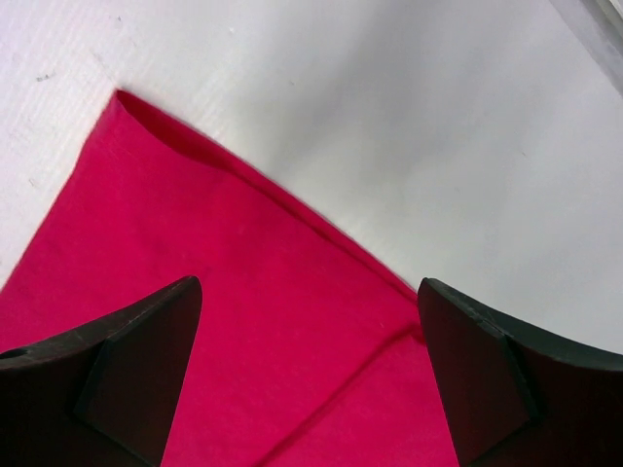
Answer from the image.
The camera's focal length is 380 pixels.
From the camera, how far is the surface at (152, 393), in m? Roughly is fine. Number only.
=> 0.10
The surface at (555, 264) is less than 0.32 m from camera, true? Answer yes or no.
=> Yes
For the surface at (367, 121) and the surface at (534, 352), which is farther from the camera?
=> surface at (367, 121)
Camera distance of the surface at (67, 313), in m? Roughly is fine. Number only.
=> 0.22
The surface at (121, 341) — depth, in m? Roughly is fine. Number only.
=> 0.09
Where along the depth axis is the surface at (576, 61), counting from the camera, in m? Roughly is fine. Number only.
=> 0.17
